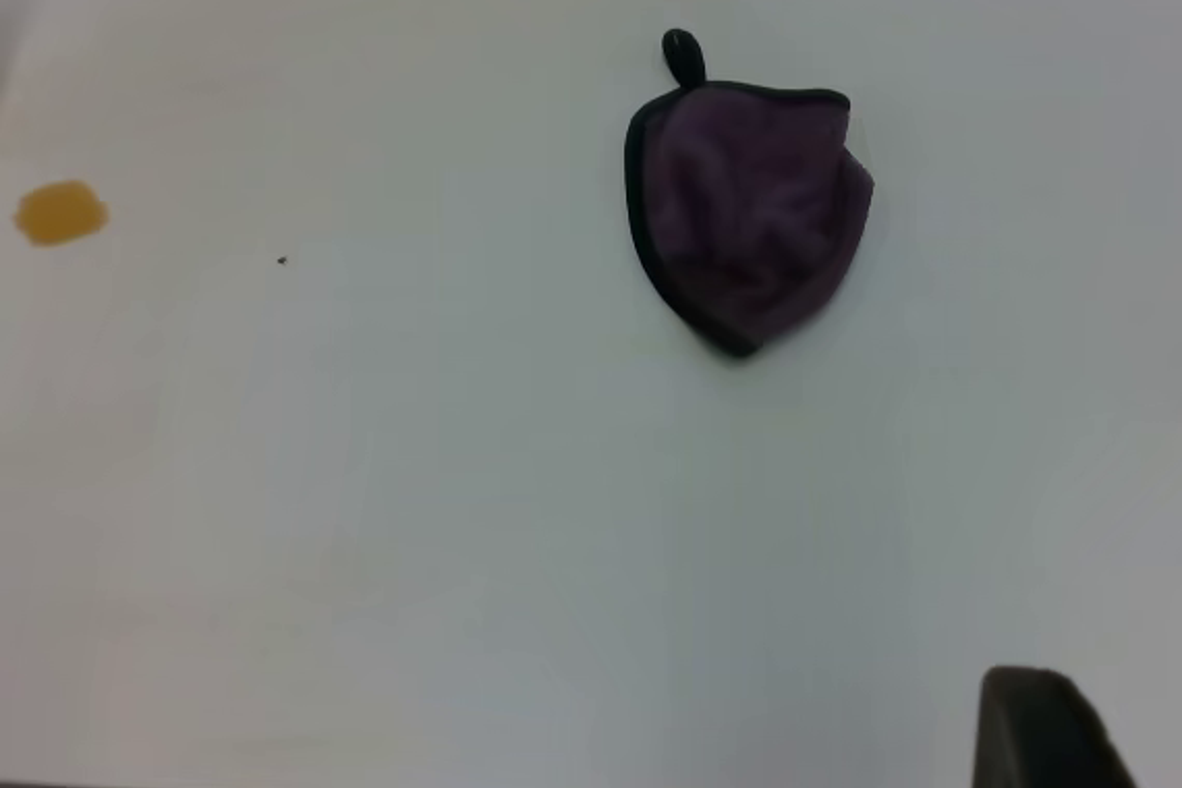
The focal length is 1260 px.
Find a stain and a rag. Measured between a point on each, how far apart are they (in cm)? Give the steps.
Stain: pixel (61, 214), depth ≈ 58.9 cm
Rag: pixel (751, 214), depth ≈ 58.7 cm
Offset in the image plane ≈ 32.0 cm
Depth offset = 58.9 - 58.7 = 0.2 cm
Total distance = √(offset in the image plane² + depth offset²) = √(32.0² + 0.2²) = 32.0 cm
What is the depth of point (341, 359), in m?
0.56
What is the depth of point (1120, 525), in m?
0.53
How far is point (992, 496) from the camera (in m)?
0.54
